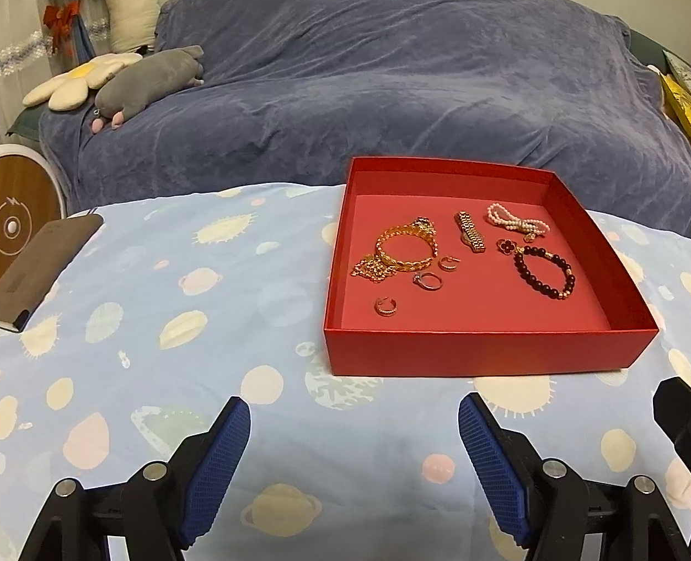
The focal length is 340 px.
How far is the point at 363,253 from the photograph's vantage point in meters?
0.313

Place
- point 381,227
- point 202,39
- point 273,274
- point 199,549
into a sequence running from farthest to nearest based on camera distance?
1. point 202,39
2. point 381,227
3. point 273,274
4. point 199,549

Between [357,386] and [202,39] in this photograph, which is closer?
[357,386]

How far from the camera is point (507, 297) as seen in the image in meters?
0.265

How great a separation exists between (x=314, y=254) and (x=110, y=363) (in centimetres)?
20.8

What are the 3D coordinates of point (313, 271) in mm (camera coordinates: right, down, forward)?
(-28, -8, 295)

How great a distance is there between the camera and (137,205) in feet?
1.403

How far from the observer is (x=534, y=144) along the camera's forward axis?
70.0 cm

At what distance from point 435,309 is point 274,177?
2.231 ft

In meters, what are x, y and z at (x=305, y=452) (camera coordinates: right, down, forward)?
(-0.025, 0.101, 0.183)

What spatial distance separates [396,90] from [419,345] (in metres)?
0.786

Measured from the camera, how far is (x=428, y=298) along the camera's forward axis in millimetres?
269

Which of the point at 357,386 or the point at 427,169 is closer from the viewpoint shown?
the point at 357,386

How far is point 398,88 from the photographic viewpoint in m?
0.773

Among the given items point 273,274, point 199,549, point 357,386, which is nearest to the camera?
point 199,549

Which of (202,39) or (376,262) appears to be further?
(202,39)

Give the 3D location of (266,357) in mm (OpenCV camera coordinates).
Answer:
(-56, 54, 234)

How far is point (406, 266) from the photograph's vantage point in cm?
29.1

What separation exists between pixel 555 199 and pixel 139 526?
1.437 ft

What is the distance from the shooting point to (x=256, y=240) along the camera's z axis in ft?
1.092

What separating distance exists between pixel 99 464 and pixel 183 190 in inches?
32.83

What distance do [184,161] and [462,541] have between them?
96.1cm

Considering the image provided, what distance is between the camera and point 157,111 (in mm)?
834
